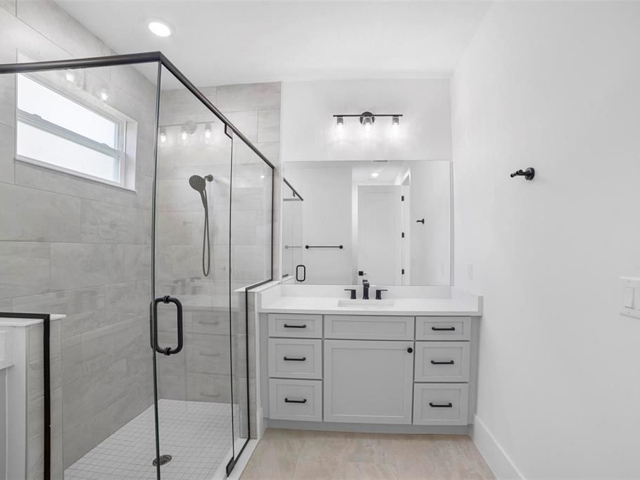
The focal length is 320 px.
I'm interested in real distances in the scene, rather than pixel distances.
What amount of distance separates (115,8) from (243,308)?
76.2 inches

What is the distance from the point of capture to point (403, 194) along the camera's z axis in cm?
268

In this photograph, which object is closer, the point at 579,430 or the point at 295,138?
the point at 579,430

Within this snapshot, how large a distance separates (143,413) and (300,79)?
2.52m

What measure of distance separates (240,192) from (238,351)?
1004mm

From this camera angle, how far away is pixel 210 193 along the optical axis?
1.63 meters

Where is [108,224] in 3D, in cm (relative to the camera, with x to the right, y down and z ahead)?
(-120, -9, 186)

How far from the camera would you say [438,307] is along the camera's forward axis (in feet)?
7.38

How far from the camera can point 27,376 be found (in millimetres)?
1213

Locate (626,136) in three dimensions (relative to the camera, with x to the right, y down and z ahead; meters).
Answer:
(0.91, -0.31, 0.91)

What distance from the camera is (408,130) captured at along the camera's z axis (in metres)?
2.65

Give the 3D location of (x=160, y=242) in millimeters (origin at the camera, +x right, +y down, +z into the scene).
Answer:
(-618, 10, 1263)

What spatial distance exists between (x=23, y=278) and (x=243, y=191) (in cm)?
116

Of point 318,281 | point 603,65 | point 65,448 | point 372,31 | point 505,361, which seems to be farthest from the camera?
point 318,281

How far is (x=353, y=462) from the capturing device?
1.93 meters

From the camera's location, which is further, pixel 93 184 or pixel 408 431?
pixel 408 431

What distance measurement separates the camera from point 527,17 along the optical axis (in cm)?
144

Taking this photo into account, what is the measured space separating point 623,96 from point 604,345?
77cm

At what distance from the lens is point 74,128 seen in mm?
1686

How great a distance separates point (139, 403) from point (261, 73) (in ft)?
7.84

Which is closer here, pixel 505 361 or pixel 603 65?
pixel 603 65

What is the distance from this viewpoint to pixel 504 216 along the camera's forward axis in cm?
168

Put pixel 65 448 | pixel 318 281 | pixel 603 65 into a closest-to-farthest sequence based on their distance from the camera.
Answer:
pixel 603 65
pixel 65 448
pixel 318 281
